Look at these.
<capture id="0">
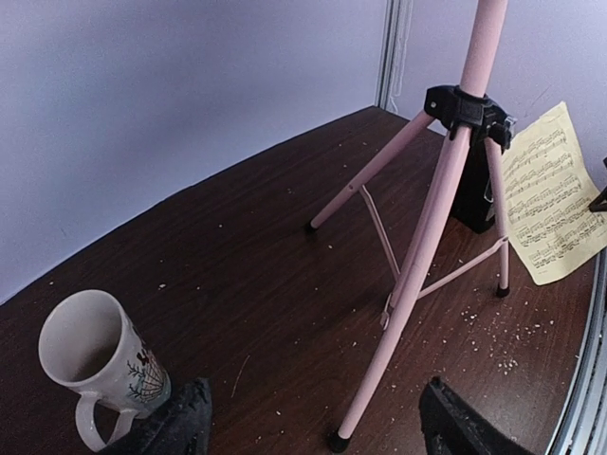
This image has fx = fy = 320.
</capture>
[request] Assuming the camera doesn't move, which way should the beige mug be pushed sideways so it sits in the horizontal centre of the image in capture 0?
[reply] Right
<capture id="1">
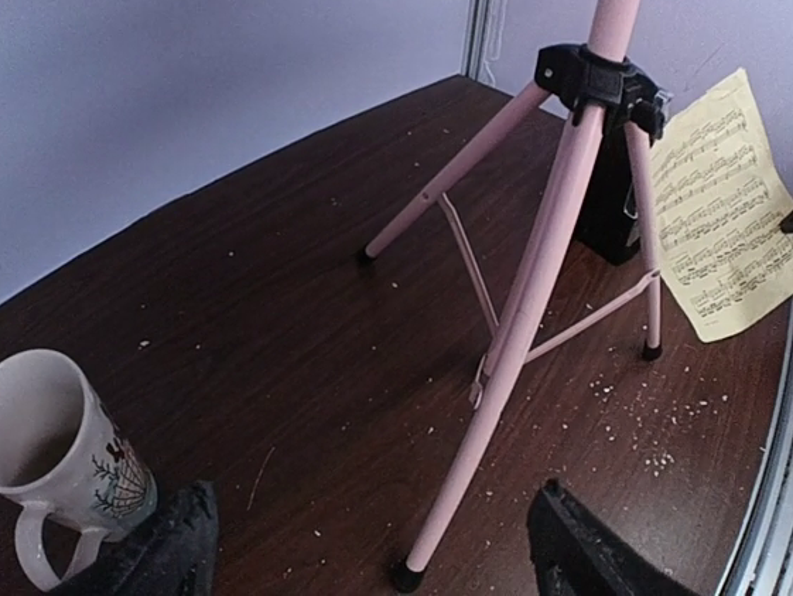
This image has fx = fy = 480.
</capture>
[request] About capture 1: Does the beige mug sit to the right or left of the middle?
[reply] Left
